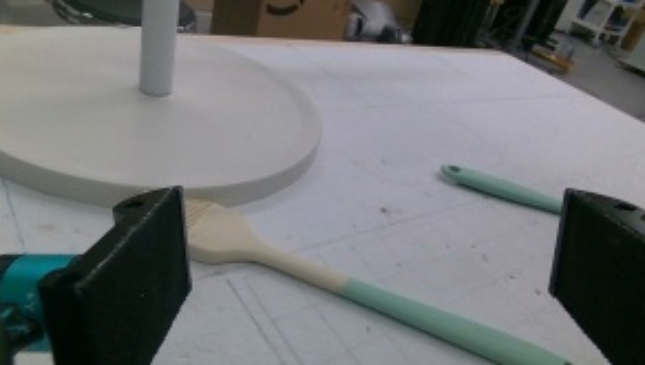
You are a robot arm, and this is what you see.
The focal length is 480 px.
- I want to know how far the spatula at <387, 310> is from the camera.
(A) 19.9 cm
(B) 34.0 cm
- (A)
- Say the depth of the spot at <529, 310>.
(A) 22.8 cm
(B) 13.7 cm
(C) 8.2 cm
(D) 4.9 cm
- (A)
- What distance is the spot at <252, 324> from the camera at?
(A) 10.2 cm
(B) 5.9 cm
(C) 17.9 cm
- (C)
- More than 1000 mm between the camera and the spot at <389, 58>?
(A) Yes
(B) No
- (B)
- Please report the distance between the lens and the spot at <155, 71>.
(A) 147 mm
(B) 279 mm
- (B)
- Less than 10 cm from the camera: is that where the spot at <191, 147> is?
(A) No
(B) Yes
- (A)
